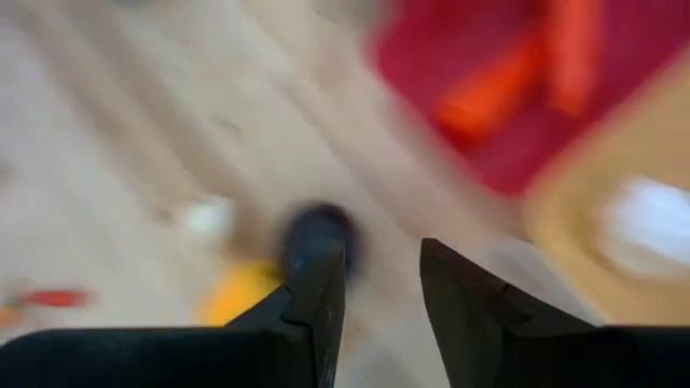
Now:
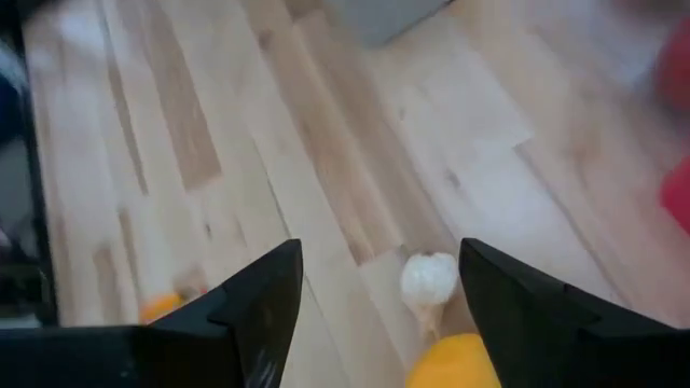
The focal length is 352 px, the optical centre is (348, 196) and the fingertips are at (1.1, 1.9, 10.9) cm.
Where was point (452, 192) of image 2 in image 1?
[225, 135]
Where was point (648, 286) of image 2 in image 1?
[402, 194]
